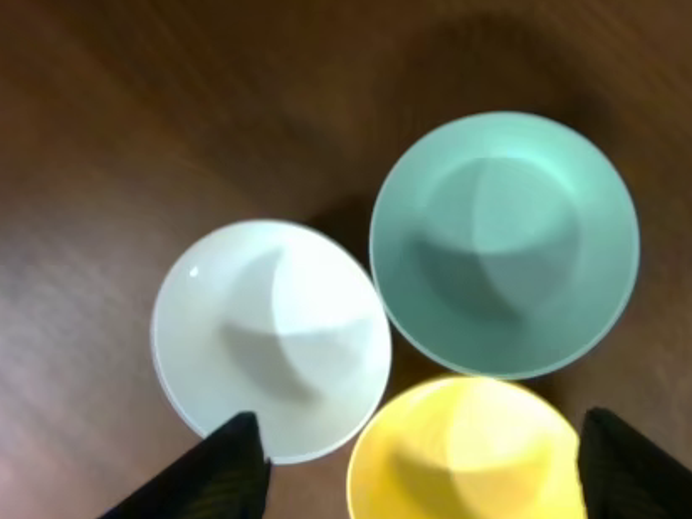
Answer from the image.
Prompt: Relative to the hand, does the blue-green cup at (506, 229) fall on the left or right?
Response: right

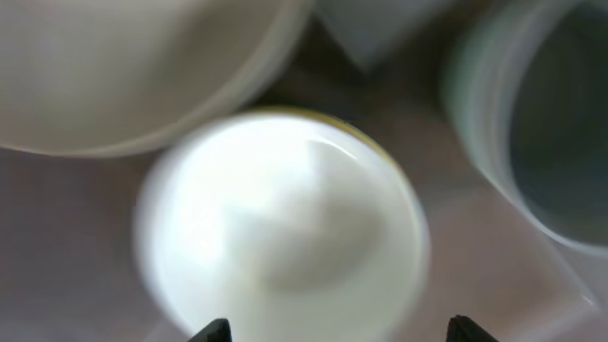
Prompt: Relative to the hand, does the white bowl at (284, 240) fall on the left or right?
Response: left

